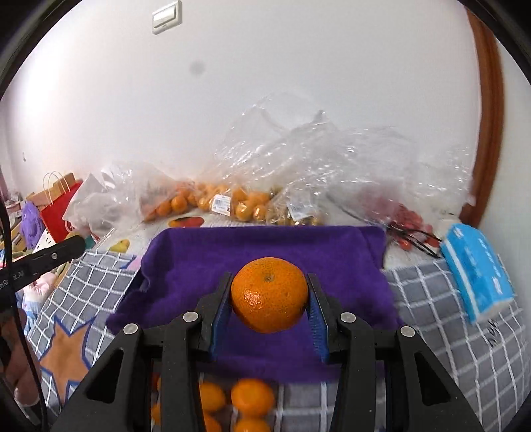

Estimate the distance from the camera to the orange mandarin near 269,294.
The orange mandarin near 269,294 sits about 9.1 cm away.
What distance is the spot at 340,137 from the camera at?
The spot at 340,137 sits about 27.6 cm away.
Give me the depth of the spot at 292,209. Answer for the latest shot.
I'd estimate 35.8 cm.
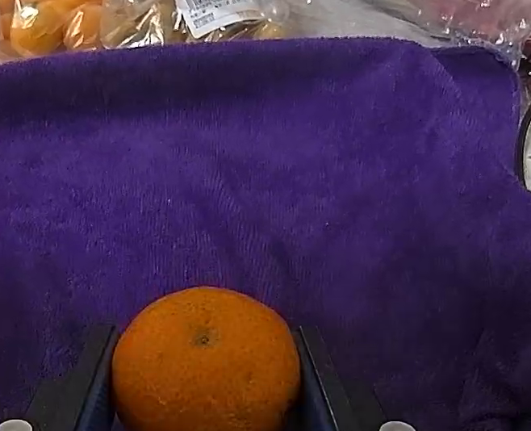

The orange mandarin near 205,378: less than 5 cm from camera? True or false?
False
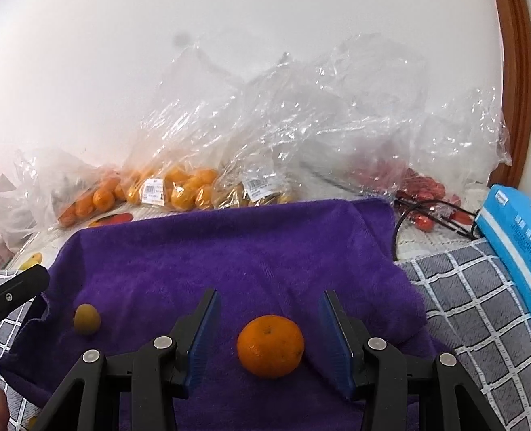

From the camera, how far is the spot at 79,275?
Roughly 21.9 cm.
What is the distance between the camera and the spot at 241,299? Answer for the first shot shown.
Approximately 9.4 cm.
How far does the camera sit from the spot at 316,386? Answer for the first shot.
The depth is 15.5 cm.
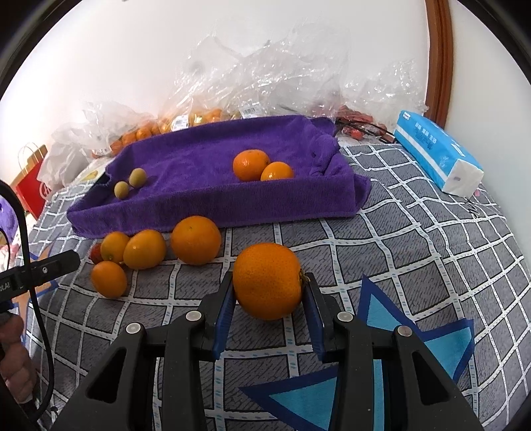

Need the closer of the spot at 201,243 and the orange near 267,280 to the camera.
Going with the orange near 267,280.
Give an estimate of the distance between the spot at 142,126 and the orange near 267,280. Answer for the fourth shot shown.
They're about 51.5 cm apart.
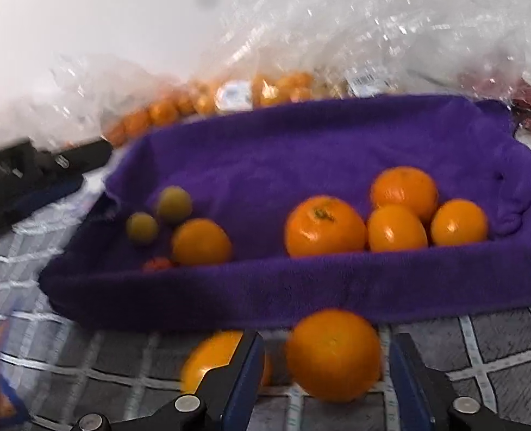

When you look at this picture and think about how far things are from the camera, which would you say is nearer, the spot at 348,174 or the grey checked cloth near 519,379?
Pretty sure it's the grey checked cloth near 519,379.
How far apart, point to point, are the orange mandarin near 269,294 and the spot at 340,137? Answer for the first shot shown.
Roughly 27.1 cm.
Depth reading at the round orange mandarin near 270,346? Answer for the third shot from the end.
About 12.8 cm from the camera.
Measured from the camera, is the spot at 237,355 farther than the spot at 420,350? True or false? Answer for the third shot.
True
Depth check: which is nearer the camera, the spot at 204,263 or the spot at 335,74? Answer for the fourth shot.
I'd say the spot at 204,263.
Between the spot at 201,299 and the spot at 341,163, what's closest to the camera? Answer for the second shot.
The closer one is the spot at 201,299.
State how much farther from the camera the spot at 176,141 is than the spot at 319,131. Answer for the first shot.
Around 8.5 cm deeper.
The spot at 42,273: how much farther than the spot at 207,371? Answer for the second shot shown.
6.2 cm more distance.
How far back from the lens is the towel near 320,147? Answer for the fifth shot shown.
Its depth is about 29.2 cm.
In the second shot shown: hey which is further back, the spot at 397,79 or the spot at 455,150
The farther one is the spot at 397,79.
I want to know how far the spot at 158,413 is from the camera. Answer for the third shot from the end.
It's 4.3 cm away.
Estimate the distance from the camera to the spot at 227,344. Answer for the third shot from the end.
Roughly 15.7 cm from the viewpoint.
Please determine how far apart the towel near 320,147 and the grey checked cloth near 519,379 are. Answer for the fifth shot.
Roughly 24.0 cm.
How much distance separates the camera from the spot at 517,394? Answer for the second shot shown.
The spot at 517,394 sits about 11.4 cm away.
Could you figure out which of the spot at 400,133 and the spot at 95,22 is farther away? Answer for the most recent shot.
The spot at 95,22 is the more distant one.
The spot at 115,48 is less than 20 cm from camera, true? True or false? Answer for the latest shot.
False
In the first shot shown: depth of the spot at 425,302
I'd say 20.5 cm.
